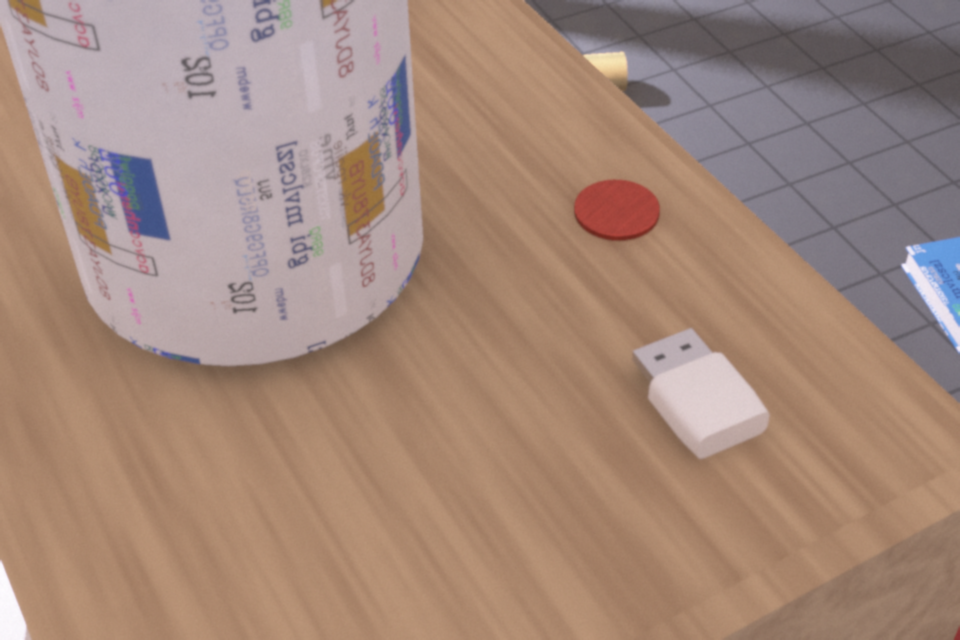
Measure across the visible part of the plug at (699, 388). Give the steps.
Physical span ≈ 1.8 cm
Opposite edges: (663, 417), (731, 365)
Span in the image = √((731 - 663)² + (417 - 365)²) = 86 px
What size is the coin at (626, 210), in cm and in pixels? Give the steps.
Physical span ≈ 1.9 cm
Opposite edges: (574, 210), (659, 210)
Span in the image = 659 - 574 = 85 px
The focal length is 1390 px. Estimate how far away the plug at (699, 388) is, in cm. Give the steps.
Distance = focal length · physical span / span in the image = 1390 · 1.8 / 86 = 29.1 cm
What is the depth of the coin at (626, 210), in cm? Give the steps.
Distance = focal length · physical span / span in the image = 1390 · 1.9 / 85 = 31.1 cm
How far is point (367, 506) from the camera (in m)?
0.264
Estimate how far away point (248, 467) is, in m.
0.271
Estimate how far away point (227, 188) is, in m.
0.249
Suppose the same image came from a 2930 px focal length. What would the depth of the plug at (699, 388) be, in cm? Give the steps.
Distance = focal length · physical span / span in the image = 2930 · 1.8 / 86 = 61.3 cm
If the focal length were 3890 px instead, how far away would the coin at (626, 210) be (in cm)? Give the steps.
Distance = focal length · physical span / span in the image = 3890 · 1.9 / 85 = 87.0 cm
